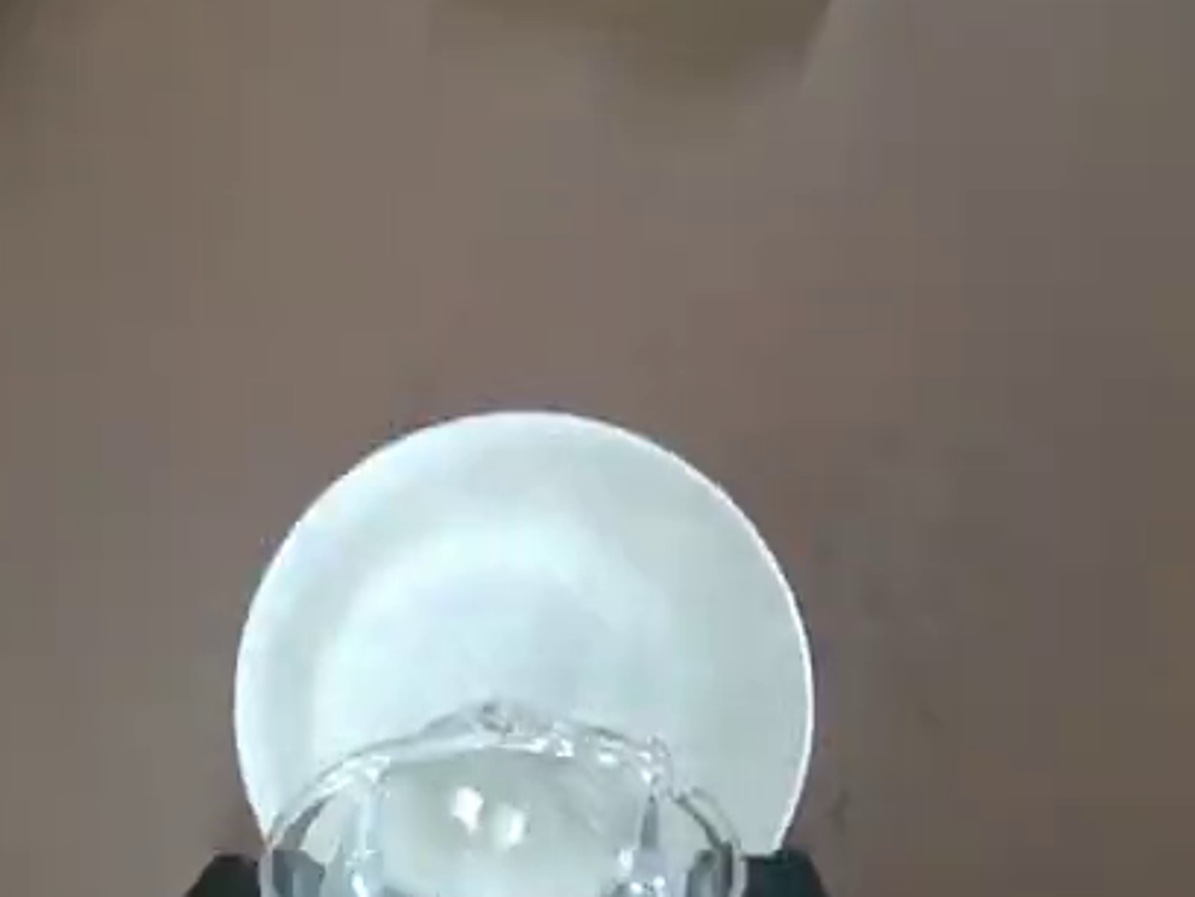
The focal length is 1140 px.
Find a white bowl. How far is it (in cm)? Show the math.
Pixel: (522, 605)
Opposite edges: (246, 615), (805, 638)
Apparent size = √((805 - 246)² + (638 - 615)²) = 559 px
Real size ≈ 11.6 cm
Depth = focal length × real size / apparent size = 1140 × 11.6 / 559 = 23.7 cm
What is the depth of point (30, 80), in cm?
30.0
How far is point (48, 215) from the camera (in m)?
0.29
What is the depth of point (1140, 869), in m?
0.29
